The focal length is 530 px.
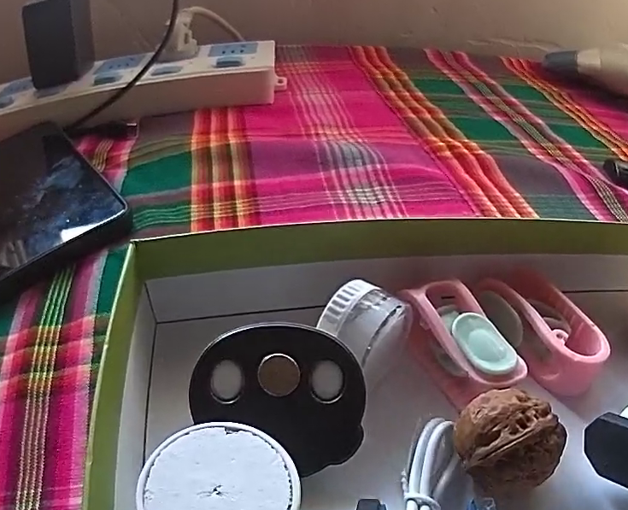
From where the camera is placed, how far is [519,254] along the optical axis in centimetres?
17.4

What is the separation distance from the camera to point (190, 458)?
0.100 metres

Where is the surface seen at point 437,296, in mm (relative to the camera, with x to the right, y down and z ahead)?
(38, 13, 160)

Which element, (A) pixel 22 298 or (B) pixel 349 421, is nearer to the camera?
(B) pixel 349 421

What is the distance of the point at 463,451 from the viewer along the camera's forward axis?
0.119 metres

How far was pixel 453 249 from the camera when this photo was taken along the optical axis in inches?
6.73

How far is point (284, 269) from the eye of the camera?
168 mm

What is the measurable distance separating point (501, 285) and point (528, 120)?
22.1 centimetres

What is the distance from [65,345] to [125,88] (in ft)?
0.652

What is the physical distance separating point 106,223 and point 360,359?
0.134 m

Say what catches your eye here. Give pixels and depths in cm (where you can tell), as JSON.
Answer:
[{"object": "clear white-capped vial", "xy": [360, 322]}, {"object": "plaid cloth", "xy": [337, 141], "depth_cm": 28.6}, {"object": "charger", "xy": [57, 37], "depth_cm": 30.4}, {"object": "dark phone", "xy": [40, 210], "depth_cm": 22.6}]

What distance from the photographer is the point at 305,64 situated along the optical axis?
16.04 inches

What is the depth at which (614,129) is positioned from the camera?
353 millimetres

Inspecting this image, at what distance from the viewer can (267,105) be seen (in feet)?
1.095

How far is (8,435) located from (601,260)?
8.61 inches

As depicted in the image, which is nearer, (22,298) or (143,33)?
(22,298)

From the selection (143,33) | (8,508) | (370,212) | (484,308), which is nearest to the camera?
(8,508)

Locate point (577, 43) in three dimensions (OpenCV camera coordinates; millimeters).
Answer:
(264, -247, 491)
